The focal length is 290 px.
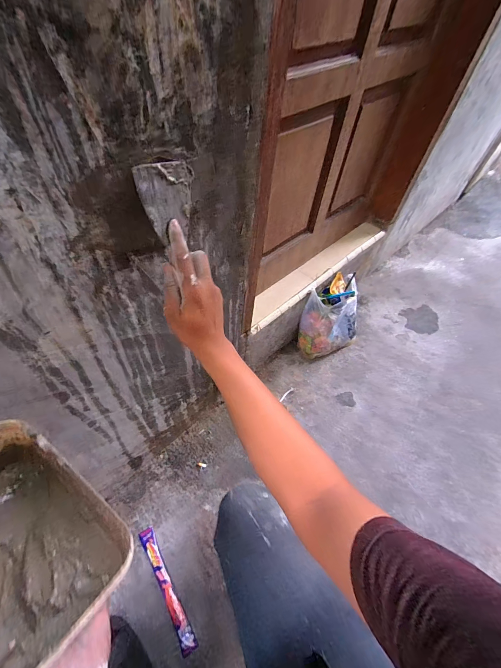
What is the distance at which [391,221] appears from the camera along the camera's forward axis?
1.24 m

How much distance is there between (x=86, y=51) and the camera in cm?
24.7

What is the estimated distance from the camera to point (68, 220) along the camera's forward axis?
1.017 feet

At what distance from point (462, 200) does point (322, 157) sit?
1885 millimetres

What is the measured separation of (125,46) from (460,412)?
4.330ft

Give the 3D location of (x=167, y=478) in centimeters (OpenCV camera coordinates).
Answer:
(-25.7, 44.4, 85.8)

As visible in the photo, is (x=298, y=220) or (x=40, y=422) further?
(x=298, y=220)

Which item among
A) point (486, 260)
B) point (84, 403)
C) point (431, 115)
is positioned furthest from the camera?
point (486, 260)

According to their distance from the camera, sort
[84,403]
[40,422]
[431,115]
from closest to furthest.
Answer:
1. [40,422]
2. [84,403]
3. [431,115]

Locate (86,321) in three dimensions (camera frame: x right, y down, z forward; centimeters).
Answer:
(-23.5, -1.7, 40.2)

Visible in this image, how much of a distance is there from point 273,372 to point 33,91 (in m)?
0.99

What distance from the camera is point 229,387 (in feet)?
1.34

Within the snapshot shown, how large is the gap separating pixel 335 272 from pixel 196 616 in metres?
1.11

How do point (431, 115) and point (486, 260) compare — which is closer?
point (431, 115)

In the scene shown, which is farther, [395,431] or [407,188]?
[407,188]

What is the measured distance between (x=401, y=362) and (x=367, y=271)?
0.46 m

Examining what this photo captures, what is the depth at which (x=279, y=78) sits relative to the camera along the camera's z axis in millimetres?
409

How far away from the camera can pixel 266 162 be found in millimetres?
486

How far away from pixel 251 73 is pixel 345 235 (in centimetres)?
86.5

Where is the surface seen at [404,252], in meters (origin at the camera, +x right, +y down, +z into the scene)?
(0.851, -0.446, 1.676)

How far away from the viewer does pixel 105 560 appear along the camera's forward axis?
262mm

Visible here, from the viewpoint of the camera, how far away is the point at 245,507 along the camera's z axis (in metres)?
0.57

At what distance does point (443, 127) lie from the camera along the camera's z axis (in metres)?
1.02
